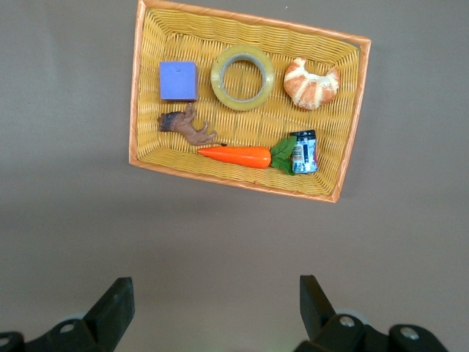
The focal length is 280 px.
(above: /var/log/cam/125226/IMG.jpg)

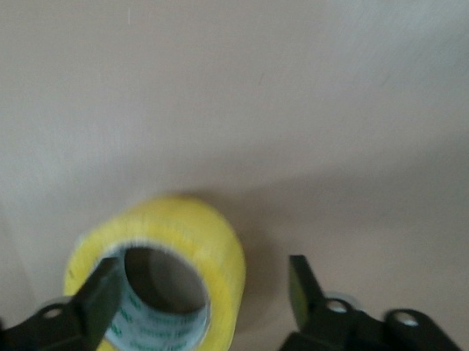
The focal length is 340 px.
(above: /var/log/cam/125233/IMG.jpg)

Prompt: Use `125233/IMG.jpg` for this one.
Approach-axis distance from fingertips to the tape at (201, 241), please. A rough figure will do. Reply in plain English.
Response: Something like 17 millimetres.

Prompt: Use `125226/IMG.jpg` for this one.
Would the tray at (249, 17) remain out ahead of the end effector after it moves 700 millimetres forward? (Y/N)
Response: N.

